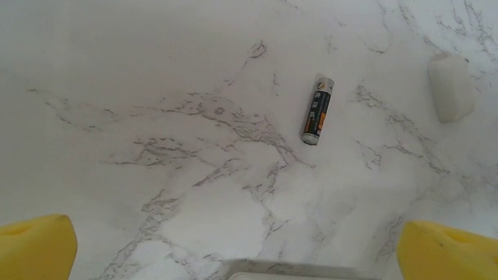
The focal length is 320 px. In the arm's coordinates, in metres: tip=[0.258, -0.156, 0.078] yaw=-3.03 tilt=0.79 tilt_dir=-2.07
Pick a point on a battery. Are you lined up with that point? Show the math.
Battery: at (325, 84)
Spot straight below the gripper: (166, 208)
Offset right in the image ≈ 0.095 m
Offset up in the image ≈ 0.072 m
Image right, in the arm's axes = (cos(yaw), sin(yaw)) = (cos(-3.03), sin(-3.03)) = (-0.994, -0.111)
Image up, in the arm's axes = (-sin(yaw), cos(yaw)) = (0.111, -0.994)
Move = offset right * image right + offset up * image up = 0.095 * (-0.994, -0.111) + 0.072 * (0.111, -0.994) = (-0.086, -0.082) m
Goal = tip + move = (0.258, -0.156) + (-0.086, -0.082) = (0.172, -0.238) m
Distance to move = sqrt((-0.086)^2 + (-0.082)^2) = 0.119 m
Lined up (within 0.02 m)? 0.119 >= 0.02, so no
